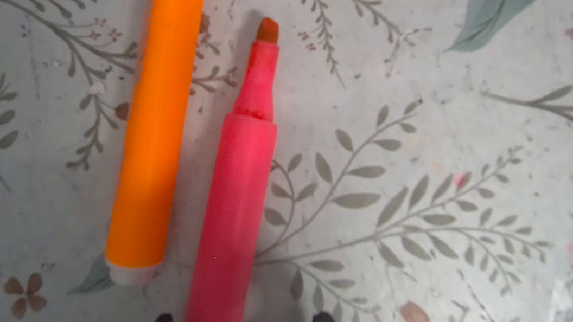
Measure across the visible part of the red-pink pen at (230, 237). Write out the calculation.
Real span ≈ 1.5 cm
Endpoints: (201, 232), (257, 242)
Span in the image = sqrt((257 - 201)^2 + (242 - 232)^2) = 57 px
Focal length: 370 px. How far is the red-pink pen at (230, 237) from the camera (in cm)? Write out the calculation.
Distance from the camera = focal length * real span / span in the image = 370 * 1.5 / 57 = 9.7 cm
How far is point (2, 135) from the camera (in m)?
0.109
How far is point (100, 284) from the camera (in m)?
0.106
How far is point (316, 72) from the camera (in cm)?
10.7
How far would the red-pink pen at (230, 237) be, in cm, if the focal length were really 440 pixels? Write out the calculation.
Distance from the camera = focal length * real span / span in the image = 440 * 1.5 / 57 = 11.6 cm
